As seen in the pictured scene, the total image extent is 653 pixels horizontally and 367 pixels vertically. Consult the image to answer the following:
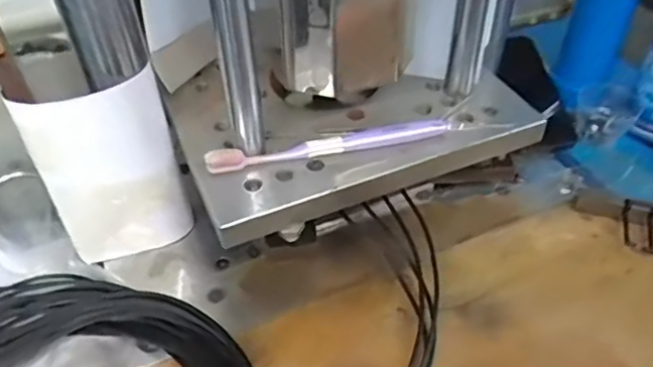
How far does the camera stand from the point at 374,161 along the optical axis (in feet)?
1.45

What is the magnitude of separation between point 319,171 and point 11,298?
0.970ft

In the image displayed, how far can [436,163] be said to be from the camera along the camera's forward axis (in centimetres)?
44.7

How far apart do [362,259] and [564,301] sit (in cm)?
17.2

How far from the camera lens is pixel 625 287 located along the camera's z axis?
0.49m

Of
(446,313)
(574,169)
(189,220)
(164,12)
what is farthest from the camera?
(574,169)

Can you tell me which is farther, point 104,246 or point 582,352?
point 104,246

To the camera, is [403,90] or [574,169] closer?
[403,90]

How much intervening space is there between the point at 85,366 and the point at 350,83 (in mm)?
312

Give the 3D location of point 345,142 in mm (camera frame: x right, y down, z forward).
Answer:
(14, -31, 439)

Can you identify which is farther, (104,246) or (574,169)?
(574,169)

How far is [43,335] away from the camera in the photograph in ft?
1.58

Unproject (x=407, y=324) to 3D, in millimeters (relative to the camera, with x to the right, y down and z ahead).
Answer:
(66, 115, 469)

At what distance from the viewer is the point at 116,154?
451 millimetres

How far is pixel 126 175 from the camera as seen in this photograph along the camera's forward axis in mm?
470

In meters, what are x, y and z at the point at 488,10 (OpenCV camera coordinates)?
(0.137, -0.146, 0.483)

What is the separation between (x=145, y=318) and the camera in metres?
0.45

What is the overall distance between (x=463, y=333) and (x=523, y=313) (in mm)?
54

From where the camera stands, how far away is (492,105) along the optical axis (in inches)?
19.14

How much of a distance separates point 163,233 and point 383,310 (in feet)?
0.70

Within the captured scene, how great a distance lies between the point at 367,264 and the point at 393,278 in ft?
0.08

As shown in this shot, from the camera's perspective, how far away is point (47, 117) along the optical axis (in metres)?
0.41

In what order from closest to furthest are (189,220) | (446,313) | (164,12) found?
(164,12) < (446,313) < (189,220)
